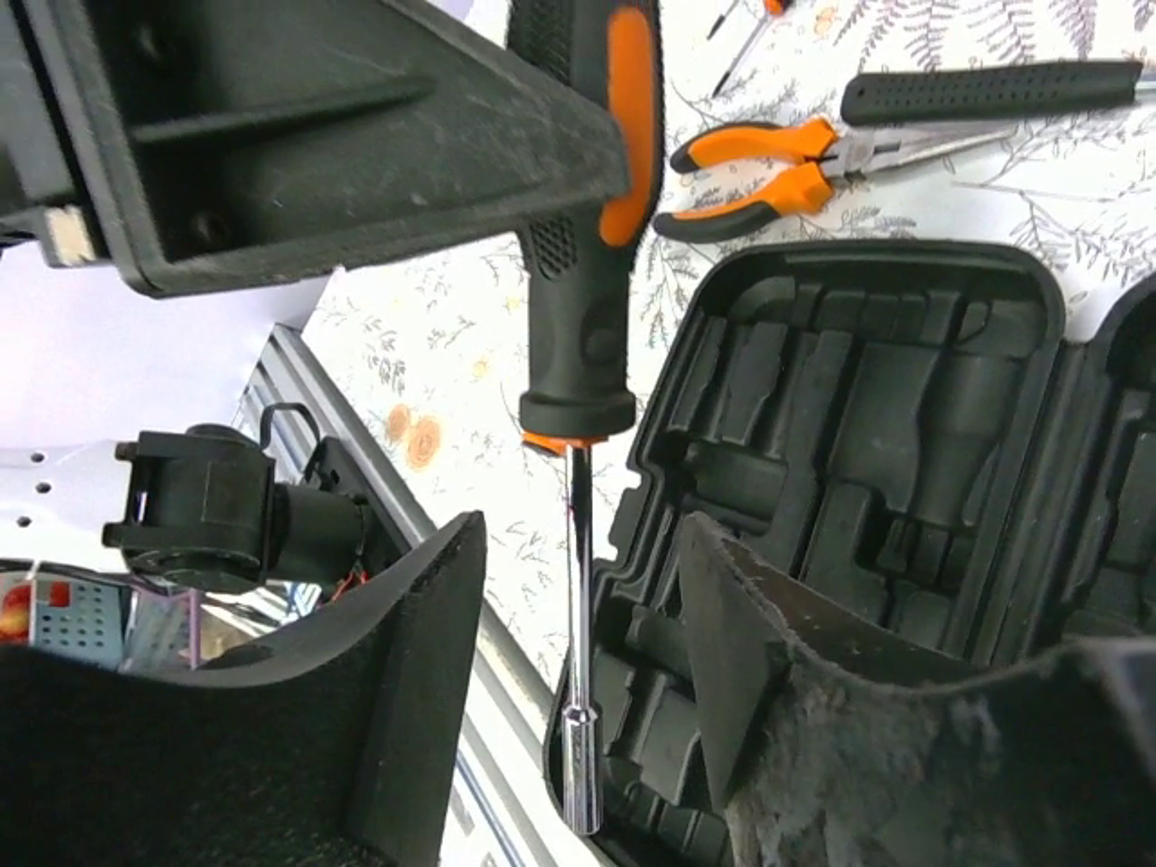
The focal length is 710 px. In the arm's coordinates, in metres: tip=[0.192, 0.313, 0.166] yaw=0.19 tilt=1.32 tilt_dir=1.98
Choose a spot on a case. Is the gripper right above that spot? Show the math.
Case: at (876, 407)
Where the gripper would land: (581, 529)
Gap right in the picture: about 0.020 m
Gap up in the picture: about 0.067 m
Picture right, in the arm's axes = (cos(yaw), sin(yaw)) = (cos(0.19), sin(0.19)) = (0.982, 0.189)
Picture up, in the arm's axes = (-sin(yaw), cos(yaw)) = (-0.189, 0.982)
Move = gap right * picture right + gap up * picture up = 0.020 * (0.982, 0.189) + 0.067 * (-0.189, 0.982) = (0.007, 0.070) m
Goal = tip + move = (0.192, 0.313) + (0.007, 0.070) = (0.199, 0.383) m
Length of the move = sqrt(0.007^2 + 0.070^2) = 0.070 m
Lined up (within 0.02 m)? 0.070 >= 0.02, so no
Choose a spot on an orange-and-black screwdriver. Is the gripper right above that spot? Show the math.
Orange-and-black screwdriver: at (600, 46)
Where the gripper would land: (581, 529)
Gap right in the picture: about 0.043 m
Gap up in the picture: about 0.068 m
Picture right, in the arm's axes = (cos(yaw), sin(yaw)) = (cos(0.19), sin(0.19)) = (0.982, 0.189)
Picture up, in the arm's axes = (-sin(yaw), cos(yaw)) = (-0.189, 0.982)
Move = gap right * picture right + gap up * picture up = 0.043 * (0.982, 0.189) + 0.068 * (-0.189, 0.982) = (0.029, 0.075) m
Goal = tip + move = (0.192, 0.313) + (0.029, 0.075) = (0.221, 0.388) m
Length of the move = sqrt(0.029^2 + 0.075^2) = 0.080 m
Lined up (within 0.02 m)? 0.080 >= 0.02, so no
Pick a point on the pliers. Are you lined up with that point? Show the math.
Pliers: at (828, 161)
Where the gripper would land: (581, 529)
Gap right in the picture: about 0.017 m
Gap up in the picture: about 0.183 m
Picture right, in the arm's axes = (cos(yaw), sin(yaw)) = (cos(0.19), sin(0.19)) = (0.982, 0.189)
Picture up, in the arm's axes = (-sin(yaw), cos(yaw)) = (-0.189, 0.982)
Move = gap right * picture right + gap up * picture up = 0.017 * (0.982, 0.189) + 0.183 * (-0.189, 0.982) = (-0.018, 0.183) m
Goal = tip + move = (0.192, 0.313) + (-0.018, 0.183) = (0.174, 0.496) m
Length of the move = sqrt((-0.018)^2 + 0.183^2) = 0.184 m
Lined up (within 0.02 m)? 0.184 >= 0.02, so no
